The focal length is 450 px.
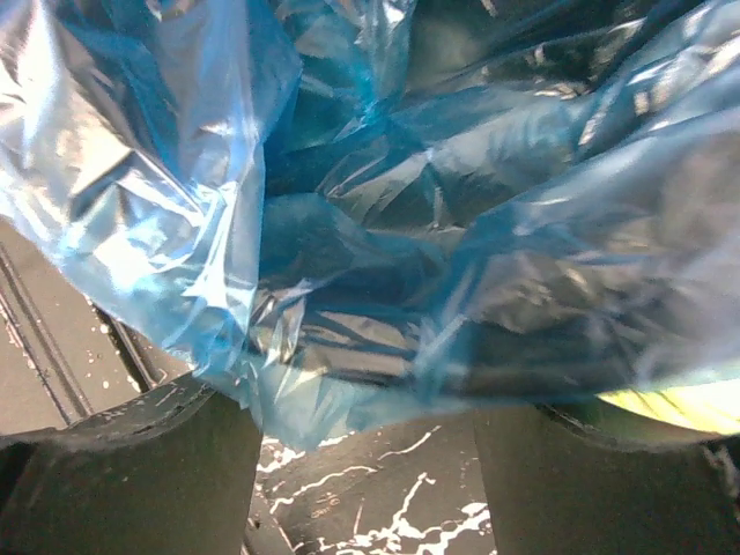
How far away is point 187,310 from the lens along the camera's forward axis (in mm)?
87

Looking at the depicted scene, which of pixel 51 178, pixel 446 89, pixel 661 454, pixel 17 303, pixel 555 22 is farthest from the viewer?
pixel 17 303

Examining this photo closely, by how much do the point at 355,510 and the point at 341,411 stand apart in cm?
29.8

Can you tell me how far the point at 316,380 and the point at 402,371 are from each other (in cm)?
1.8

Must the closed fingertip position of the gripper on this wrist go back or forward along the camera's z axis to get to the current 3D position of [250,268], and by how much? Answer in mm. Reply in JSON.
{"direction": "back", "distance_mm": 62}

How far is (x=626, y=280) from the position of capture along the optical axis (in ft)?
0.300

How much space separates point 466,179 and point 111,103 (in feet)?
0.396

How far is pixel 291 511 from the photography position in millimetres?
352

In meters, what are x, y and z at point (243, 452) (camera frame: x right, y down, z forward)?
(-0.033, 0.043, 0.115)

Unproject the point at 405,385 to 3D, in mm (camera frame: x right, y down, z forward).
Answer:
(6, 20, 89)

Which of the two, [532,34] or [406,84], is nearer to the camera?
[532,34]

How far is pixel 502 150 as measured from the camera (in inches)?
6.62

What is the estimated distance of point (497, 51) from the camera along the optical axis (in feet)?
0.719

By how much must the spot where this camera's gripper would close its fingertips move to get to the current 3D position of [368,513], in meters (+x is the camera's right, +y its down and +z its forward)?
(-0.003, 0.161, 0.202)

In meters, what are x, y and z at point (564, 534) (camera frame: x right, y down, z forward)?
(0.032, 0.042, 0.075)

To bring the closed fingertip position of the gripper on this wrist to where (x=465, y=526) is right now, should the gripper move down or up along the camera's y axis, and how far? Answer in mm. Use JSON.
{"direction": "down", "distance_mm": 172}

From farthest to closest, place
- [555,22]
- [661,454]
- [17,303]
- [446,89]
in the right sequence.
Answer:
[17,303], [446,89], [555,22], [661,454]

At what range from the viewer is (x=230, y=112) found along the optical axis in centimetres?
9.2

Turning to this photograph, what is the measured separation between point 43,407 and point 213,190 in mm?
362

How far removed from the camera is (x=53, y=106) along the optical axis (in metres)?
0.082

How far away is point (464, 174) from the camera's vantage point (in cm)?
17.1

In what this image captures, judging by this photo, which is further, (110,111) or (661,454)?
(110,111)

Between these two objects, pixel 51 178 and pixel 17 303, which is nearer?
pixel 51 178

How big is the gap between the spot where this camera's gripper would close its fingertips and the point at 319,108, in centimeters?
13.5

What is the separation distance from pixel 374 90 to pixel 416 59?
0.031m

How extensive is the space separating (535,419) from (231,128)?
3.24 inches

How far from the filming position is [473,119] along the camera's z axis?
0.582 feet
